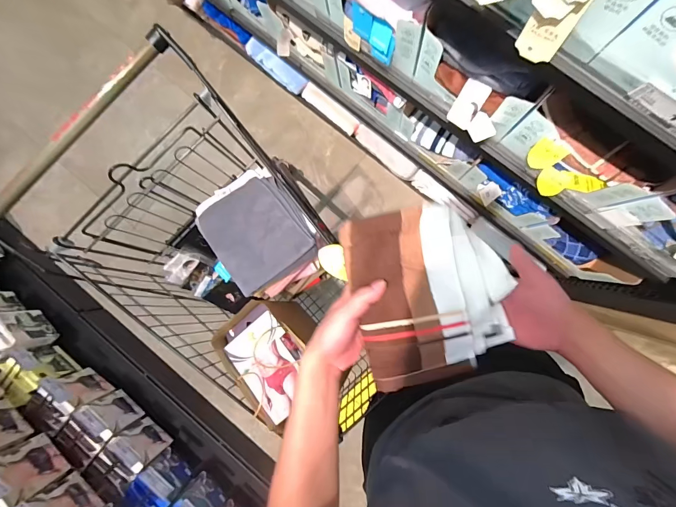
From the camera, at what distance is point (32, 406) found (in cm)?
106.3

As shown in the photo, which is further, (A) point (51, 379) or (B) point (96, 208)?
(A) point (51, 379)

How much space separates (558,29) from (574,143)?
9.07 inches

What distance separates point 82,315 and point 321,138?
1.20m

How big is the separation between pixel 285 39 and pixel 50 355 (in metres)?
1.29

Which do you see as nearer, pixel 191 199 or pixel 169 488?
pixel 191 199

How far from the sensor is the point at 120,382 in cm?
128.3

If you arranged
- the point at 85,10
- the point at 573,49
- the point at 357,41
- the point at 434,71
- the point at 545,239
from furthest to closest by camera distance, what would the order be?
the point at 85,10 > the point at 545,239 > the point at 357,41 > the point at 434,71 > the point at 573,49

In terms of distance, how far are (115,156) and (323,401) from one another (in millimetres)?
1508

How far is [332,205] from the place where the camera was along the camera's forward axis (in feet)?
4.49

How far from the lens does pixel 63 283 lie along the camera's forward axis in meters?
1.35

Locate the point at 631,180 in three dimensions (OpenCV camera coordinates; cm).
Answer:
(41.3, -10.3, 47.8)

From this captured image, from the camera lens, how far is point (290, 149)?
4.628 feet

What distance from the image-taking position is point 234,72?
4.796 feet

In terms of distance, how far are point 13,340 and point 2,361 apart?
0.07 m

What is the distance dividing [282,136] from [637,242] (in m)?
1.22

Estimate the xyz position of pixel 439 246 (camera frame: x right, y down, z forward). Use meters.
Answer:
(0.131, -0.008, 0.440)

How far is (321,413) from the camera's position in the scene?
0.41 m

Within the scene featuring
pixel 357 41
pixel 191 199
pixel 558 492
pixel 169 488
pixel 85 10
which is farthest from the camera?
pixel 85 10

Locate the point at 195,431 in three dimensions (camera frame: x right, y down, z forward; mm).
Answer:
(-566, 708, 1349)

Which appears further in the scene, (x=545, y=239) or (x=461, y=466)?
(x=545, y=239)

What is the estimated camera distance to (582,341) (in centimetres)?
38.4

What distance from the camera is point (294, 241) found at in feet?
2.13
